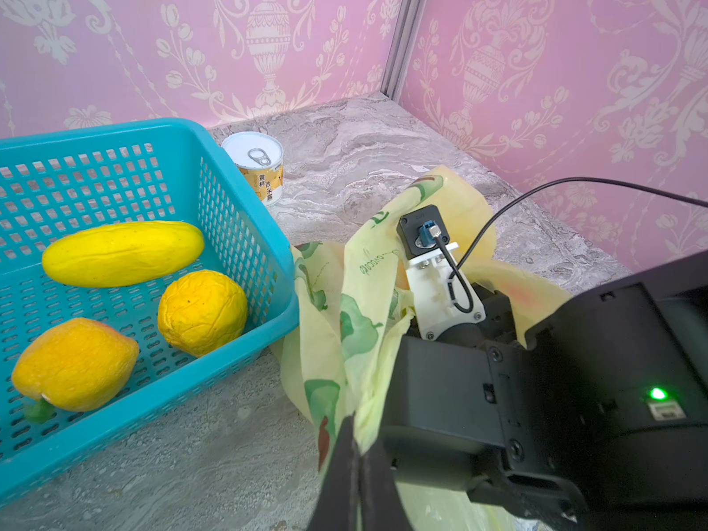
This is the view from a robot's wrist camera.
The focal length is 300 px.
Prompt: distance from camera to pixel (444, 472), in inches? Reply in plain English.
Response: The range from the camera to pixel (444, 472) is 5.1 inches.

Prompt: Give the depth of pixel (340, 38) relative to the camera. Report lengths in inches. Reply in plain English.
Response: Pixel (340, 38) has a depth from the camera of 22.6 inches.

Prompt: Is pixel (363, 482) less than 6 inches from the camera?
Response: Yes.

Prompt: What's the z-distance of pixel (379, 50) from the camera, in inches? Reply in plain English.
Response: The range from the camera to pixel (379, 50) is 25.8 inches.

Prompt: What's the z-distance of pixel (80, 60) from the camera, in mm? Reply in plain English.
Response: Pixel (80, 60) is at a depth of 367 millimeters.

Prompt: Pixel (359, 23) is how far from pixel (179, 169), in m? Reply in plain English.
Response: Taking depth into account, pixel (179, 169) and pixel (359, 23) are 0.472 meters apart.

